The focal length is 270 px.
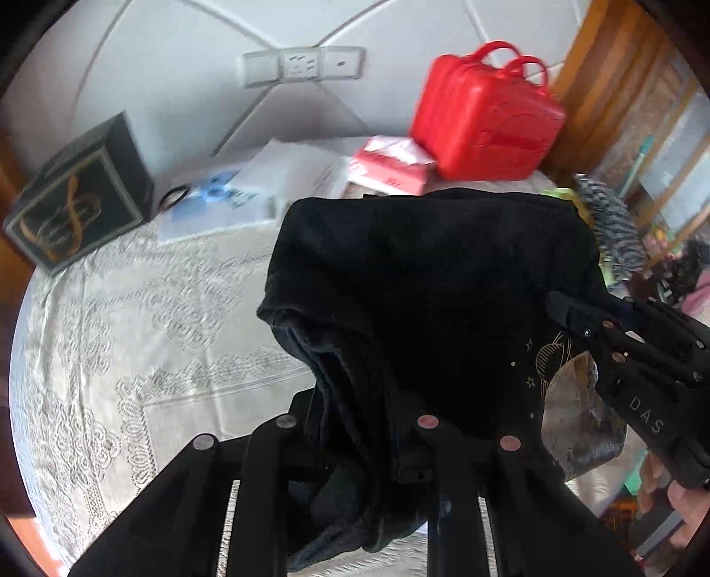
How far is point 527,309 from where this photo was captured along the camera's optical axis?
0.14 metres

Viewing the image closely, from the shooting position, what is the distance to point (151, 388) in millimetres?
257

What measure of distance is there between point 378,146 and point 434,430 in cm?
43.6

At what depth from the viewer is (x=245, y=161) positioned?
428mm

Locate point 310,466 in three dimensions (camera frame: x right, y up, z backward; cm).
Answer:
(-1.2, -4.5, -6.4)

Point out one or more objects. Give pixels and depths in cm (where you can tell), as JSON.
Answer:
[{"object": "lace tablecloth", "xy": [133, 319]}, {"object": "black garment", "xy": [426, 283], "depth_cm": 13.6}]

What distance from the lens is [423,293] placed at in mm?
136

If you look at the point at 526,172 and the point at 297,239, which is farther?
the point at 526,172

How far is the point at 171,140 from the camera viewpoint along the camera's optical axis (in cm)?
45.2

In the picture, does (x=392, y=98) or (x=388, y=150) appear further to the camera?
(x=392, y=98)

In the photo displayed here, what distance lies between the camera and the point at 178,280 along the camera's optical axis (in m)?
0.32

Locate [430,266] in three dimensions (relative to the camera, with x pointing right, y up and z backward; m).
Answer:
(0.040, 0.017, -0.136)

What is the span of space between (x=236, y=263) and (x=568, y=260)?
362mm

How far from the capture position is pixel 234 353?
294 millimetres

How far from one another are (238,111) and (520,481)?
2.290 feet

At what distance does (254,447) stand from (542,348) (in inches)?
6.16

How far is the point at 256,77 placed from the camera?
0.40m

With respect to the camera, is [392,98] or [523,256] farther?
[392,98]
